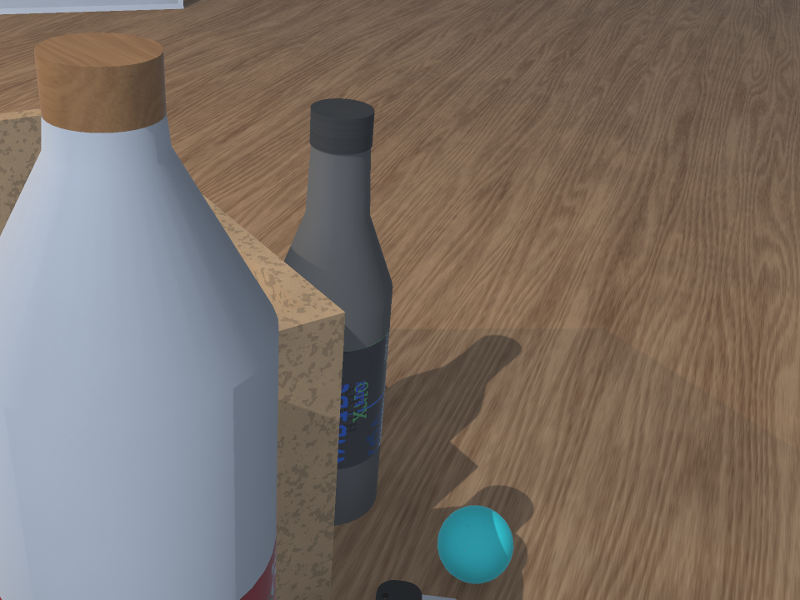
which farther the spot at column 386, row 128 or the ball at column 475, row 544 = spot at column 386, row 128
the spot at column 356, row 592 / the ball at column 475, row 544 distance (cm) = 6.7
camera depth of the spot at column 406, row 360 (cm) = 69.9
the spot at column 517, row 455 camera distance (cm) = 61.3
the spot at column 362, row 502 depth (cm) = 54.9
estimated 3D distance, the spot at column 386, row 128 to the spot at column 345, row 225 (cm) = 67.0
